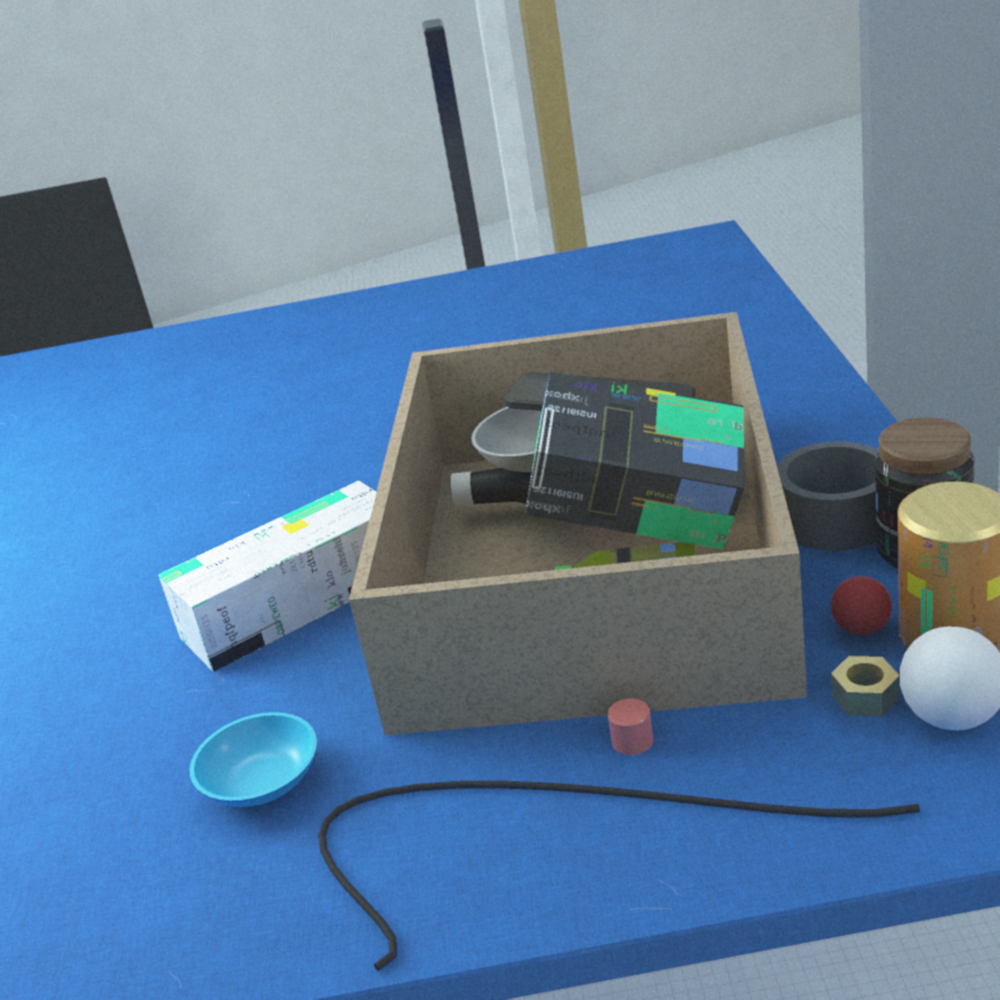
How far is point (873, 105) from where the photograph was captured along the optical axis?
7.256 feet

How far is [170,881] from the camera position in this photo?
0.866m

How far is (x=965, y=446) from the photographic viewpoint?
3.199 ft

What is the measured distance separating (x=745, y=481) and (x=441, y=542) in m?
0.274

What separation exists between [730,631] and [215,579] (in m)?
0.413

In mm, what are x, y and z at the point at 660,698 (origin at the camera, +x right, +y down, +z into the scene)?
(112, 139, 929)

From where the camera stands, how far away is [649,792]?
859 mm

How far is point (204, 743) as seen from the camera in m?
0.944

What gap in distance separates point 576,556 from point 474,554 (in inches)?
3.56

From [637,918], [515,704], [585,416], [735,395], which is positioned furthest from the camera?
[735,395]

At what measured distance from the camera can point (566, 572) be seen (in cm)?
88.6

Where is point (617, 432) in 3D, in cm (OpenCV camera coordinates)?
(8.8, -5.1, 100.1)

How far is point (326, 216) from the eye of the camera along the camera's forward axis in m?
4.324

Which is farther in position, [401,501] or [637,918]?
[401,501]

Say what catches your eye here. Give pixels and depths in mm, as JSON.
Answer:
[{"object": "box", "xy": [638, 461], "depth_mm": 980}]

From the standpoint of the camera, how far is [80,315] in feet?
10.787

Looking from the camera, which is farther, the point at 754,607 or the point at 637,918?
the point at 754,607

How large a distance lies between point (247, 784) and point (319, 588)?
8.15 inches
